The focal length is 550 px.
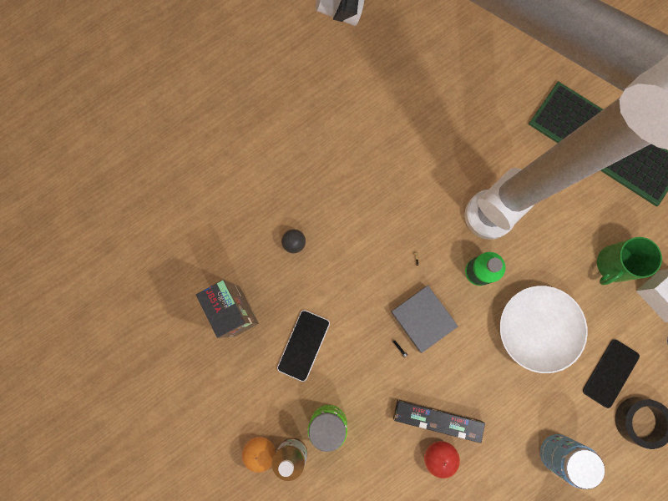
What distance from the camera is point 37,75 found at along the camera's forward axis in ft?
4.558

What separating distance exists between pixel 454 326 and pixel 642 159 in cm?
60.7

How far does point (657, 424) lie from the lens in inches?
48.26

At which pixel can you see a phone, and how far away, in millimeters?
(303, 346), 1269 millimeters

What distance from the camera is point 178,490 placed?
123.9cm

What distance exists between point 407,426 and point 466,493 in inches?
7.65

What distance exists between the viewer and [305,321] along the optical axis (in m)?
1.277

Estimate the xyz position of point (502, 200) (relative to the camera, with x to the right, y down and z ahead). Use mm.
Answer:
(335, -99, 1091)

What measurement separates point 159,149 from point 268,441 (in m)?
0.742

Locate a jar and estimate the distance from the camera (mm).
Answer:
[327, 428], 1140 mm

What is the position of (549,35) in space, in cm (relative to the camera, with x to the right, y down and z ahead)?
(25.3, -25.2, 64.2)

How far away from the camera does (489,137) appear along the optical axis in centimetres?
133.8

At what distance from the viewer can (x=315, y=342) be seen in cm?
127.0

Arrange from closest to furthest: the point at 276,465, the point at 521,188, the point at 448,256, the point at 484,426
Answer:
the point at 521,188 < the point at 276,465 < the point at 484,426 < the point at 448,256

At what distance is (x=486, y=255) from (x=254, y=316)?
21.39 inches

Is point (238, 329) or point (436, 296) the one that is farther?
point (436, 296)

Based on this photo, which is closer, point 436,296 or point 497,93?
point 436,296

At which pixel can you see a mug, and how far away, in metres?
[634, 259], 1.282 metres

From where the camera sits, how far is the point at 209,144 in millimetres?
1352

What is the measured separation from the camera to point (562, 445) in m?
1.145

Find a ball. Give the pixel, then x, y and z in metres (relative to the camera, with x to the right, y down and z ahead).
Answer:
(293, 241), at (-0.093, -0.020, 1.256)
